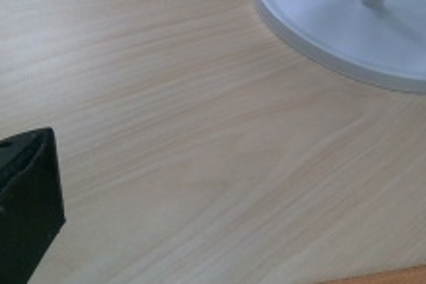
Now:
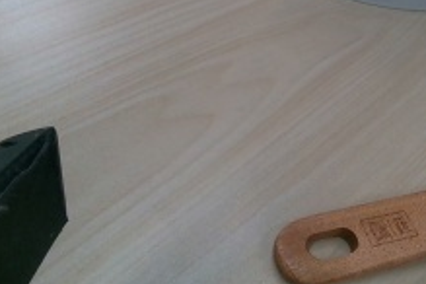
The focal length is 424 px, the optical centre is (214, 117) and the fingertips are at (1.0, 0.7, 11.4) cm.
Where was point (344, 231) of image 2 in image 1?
out of view
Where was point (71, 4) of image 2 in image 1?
[102, 69]
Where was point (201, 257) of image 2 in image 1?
out of view
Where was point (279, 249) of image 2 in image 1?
out of view
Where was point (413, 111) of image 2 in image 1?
[405, 189]
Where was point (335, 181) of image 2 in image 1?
[334, 252]
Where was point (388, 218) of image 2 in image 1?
out of view
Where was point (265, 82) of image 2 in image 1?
[274, 154]
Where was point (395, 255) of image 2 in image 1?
out of view
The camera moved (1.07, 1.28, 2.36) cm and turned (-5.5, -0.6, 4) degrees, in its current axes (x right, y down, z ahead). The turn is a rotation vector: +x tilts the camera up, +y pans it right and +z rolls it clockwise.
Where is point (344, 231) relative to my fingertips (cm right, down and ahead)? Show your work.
In image 1: out of view, so can't triangulate
Estimated depth ≈ 15.9 cm
Right of the camera = (x - centre x) · depth / focal length = (344 - 214) · 15.9 / 424 = 4.9 cm
Down from the camera = (y - centre y) · depth / focal length = (231 - 117) · 15.9 / 424 = 4.3 cm
Offset = (right, down, depth) - fingertips = (4.9, 4.3, 15.9) - (1.0, 0.7, 11.4) = (3.9, 3.6, 4.5) cm
Between the fingers? no
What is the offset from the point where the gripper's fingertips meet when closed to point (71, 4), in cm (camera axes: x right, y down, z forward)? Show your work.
In image 1: (102, 69)
Lens distortion: small
Corrected for the turn = (102, 69) rotated by (5.5, 0.6, -4) degrees = (101, 35)
Parallax in y = 35 - 4 = 31 px
Pixels from centre = 35 - 117 = -82 px
Depth = (focal length · move down - pixels from centre · move ahead) / parallax = (424 · 1.28 - (-82) · 2.36) / 31 = (542.72 - (-193.52)) / 31 = 736.24 / 31 = 23.7 cm
Right of the camera = (x - centre x) · depth / focal length = (71 - 214) · 23.7 / 424 = -8.0 cm
Down from the camera = (y - centre y) · depth / focal length = (4 - 117) · 23.7 / 424 = -6.3 cm
Offset = (right, down, depth) - fingertips = (-8.0, -6.3, 23.7) - (1.0, 0.7, 11.4) = (-9.0, -7.0, 12.3) cm
Between the fingers? no
